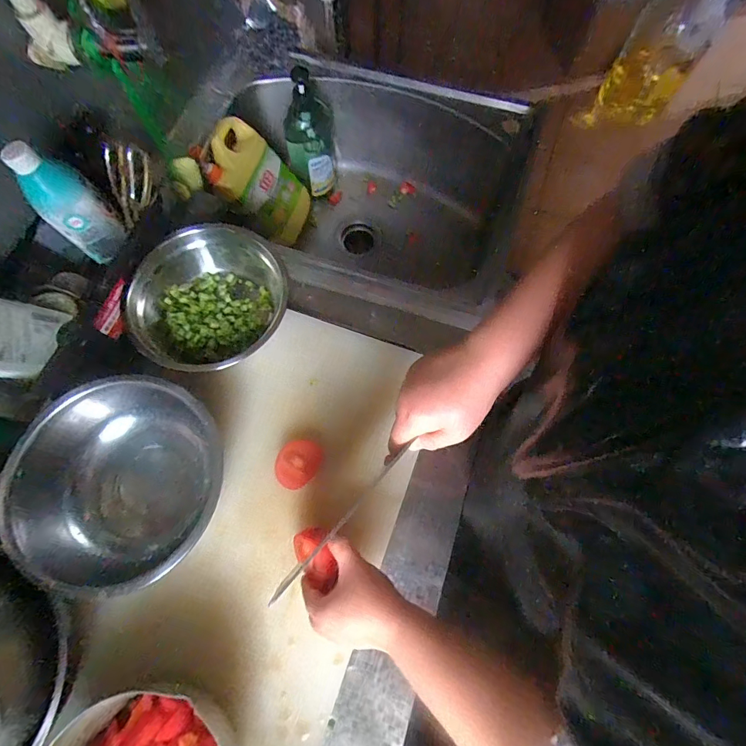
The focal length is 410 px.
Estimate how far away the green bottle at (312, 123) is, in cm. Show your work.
Endpoints: (306, 68), (312, 196)
True span ≈ 26.0 cm
Span in pixels = sqrt((312 - 306)^2 + (196 - 68)^2) = 128 px
Distance from the camera = focal length * true span / span in pixels = 410 * 26.0 / 128 = 83.3 cm
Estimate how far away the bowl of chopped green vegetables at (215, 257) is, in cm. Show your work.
Endpoints: (125, 298), (287, 298)
True span ≈ 22.0 cm
Span in pixels = 287 - 125 = 162 px
Distance from the camera = focal length * true span / span in pixels = 410 * 22.0 / 162 = 55.7 cm
